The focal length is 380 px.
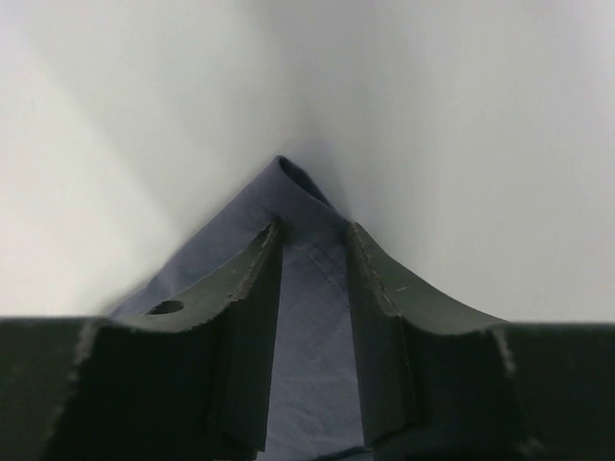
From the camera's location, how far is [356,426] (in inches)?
7.77

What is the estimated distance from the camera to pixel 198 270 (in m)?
0.190

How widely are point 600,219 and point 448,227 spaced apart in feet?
0.193

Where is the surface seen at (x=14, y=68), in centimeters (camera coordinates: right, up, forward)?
(-16.1, 8.2, 19.4)

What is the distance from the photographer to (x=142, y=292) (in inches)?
8.16

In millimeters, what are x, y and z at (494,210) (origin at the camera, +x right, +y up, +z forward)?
(77, 5, 154)

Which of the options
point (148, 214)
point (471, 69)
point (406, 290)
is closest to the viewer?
point (406, 290)

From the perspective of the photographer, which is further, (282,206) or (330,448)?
(330,448)

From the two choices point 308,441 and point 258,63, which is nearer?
point 258,63

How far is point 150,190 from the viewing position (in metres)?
0.192

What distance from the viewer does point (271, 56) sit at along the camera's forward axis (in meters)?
0.159

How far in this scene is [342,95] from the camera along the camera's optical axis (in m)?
0.156

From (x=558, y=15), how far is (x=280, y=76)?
0.353 feet

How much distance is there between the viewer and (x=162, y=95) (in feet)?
0.578

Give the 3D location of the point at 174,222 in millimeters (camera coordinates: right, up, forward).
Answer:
(-73, 0, 194)

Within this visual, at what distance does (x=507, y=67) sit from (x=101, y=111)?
19.1 cm

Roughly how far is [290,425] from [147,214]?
145mm

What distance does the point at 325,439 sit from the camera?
0.205 metres

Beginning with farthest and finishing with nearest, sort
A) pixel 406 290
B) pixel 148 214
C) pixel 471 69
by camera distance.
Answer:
1. pixel 148 214
2. pixel 471 69
3. pixel 406 290

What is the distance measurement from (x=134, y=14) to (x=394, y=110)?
13.0cm

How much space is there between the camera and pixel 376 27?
0.146m

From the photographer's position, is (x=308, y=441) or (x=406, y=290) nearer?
(x=406, y=290)

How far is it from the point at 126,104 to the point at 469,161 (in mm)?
166
